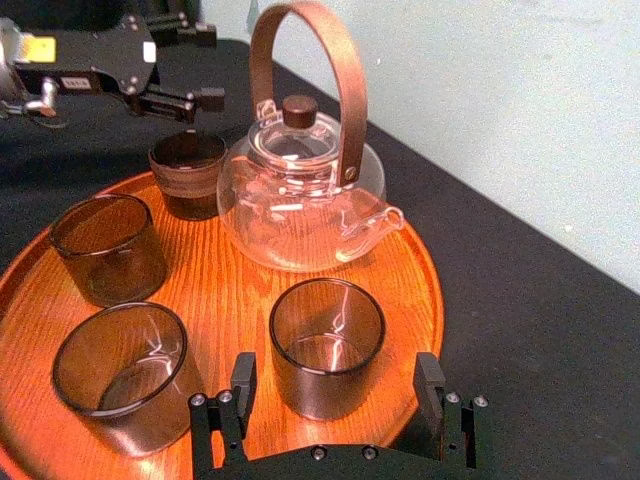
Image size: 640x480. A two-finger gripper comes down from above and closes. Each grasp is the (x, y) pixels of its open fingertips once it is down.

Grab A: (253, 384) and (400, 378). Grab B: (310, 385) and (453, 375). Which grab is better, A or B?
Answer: A

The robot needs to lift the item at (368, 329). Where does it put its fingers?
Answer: [[254, 344], [395, 356]]

